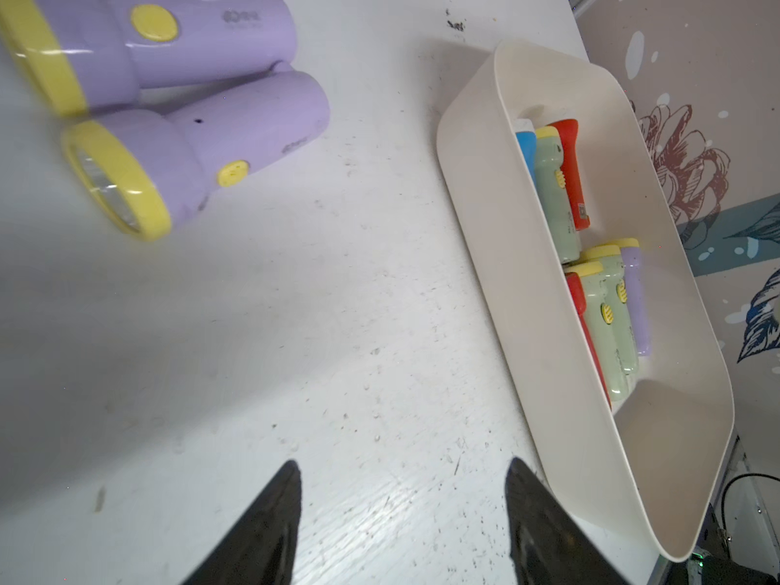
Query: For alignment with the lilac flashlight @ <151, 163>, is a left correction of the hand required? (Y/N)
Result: Y
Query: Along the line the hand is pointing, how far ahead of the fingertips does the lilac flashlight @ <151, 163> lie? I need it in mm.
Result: Something like 70 mm.
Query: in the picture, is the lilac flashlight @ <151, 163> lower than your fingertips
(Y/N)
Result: N.
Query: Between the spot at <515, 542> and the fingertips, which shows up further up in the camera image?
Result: The fingertips are further up in the camera image.
